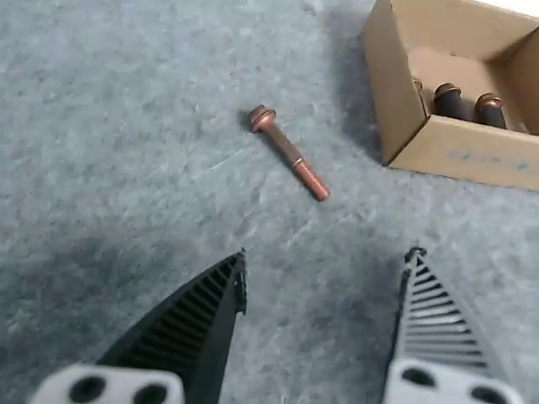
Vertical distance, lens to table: 195 mm
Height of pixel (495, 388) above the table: 129 mm
